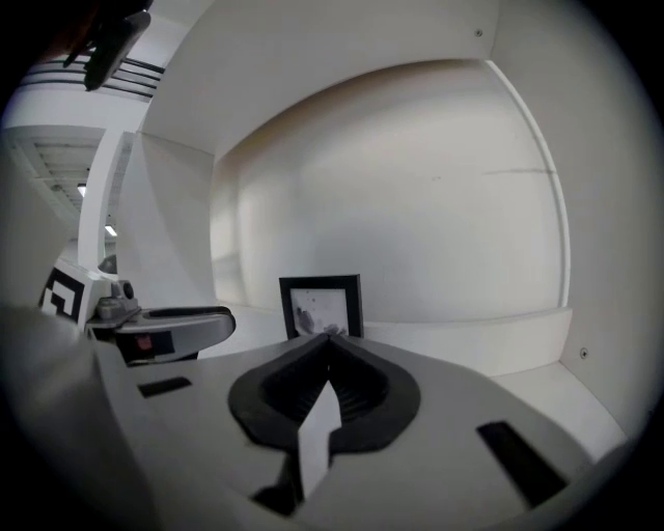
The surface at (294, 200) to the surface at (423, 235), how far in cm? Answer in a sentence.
The surface at (423, 235) lies at a distance from the surface at (294, 200) of about 25 cm.

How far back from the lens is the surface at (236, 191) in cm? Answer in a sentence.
The picture puts the surface at (236, 191) at a depth of 43 cm.

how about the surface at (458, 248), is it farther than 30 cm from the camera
No

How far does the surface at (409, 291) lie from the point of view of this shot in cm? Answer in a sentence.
From the lens, the surface at (409, 291) is about 21 cm away.

